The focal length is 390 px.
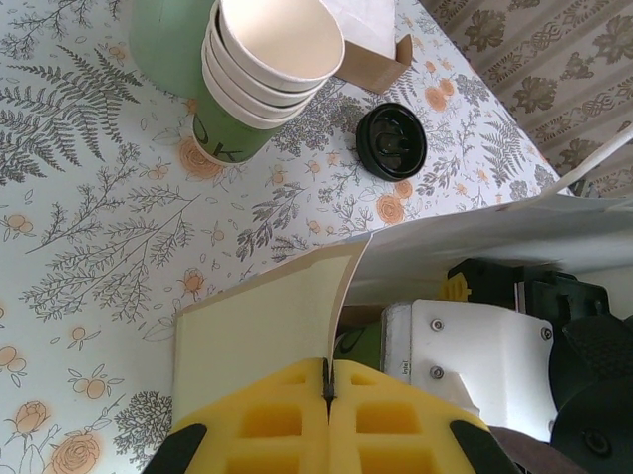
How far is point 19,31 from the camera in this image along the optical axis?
32.6cm

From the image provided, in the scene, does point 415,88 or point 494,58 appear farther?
point 494,58

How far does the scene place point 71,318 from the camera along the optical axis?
28.5 centimetres

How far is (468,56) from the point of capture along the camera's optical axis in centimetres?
69.8

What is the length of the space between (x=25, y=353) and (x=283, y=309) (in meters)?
0.220

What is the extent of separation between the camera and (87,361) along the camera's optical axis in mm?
282

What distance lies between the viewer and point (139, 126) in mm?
349

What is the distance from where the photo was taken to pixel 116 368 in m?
0.289

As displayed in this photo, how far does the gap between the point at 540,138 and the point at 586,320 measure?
2.164 feet

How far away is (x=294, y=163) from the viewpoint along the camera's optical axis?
0.417 metres

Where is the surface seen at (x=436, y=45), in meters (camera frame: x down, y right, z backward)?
(-0.302, 0.189, -0.606)

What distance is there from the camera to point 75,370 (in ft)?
0.910

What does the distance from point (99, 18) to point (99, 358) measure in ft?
1.007

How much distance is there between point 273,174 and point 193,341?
194 millimetres

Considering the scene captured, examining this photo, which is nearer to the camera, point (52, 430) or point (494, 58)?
point (52, 430)

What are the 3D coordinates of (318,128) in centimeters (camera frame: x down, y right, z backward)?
(-12.4, 0.2, -44.6)

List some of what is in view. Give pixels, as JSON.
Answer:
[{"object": "paper bag", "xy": [262, 321]}]
